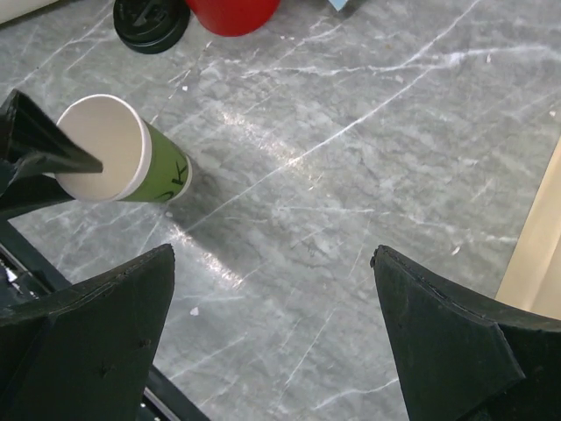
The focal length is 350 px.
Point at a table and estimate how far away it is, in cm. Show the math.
Location: (351, 132)
Edges: (43, 210), (529, 210)
Size in pixels = 529 - 43 = 486 px
Physical size ≈ 51.7 cm
Distance = focal length · physical size / size in pixels = 350 · 51.7 / 486 = 37.2 cm
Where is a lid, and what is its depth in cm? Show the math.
Location: (149, 23)
Edges: (114, 27), (187, 27)
Size in pixels = 187 - 114 = 73 px
Physical size ≈ 8.3 cm
Distance = focal length · physical size / size in pixels = 350 · 8.3 / 73 = 39.8 cm
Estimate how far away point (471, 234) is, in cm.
31.6
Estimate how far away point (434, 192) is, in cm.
32.6
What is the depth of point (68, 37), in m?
0.425
